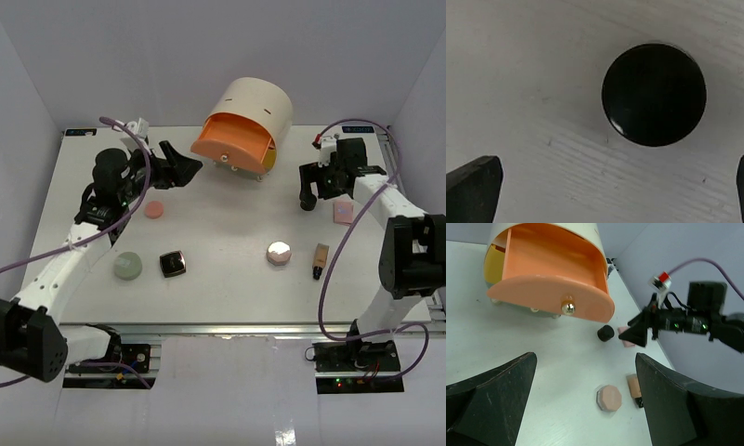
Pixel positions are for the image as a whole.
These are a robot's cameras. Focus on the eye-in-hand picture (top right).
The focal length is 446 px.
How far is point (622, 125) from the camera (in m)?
0.194
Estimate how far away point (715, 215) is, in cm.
23.2
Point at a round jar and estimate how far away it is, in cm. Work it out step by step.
Pixel: (652, 95)
Endpoints: (601, 95), (706, 95)
Apparent size = 706 - 601 = 105 px
Actual size ≈ 4.4 cm
Depth = focal length × actual size / apparent size = 446 × 4.4 / 105 = 18.7 cm
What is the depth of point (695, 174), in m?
0.228
